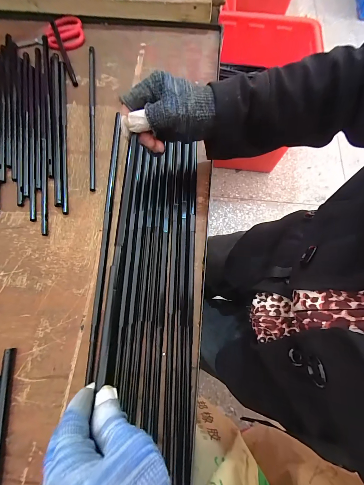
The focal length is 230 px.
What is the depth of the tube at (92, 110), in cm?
41.7
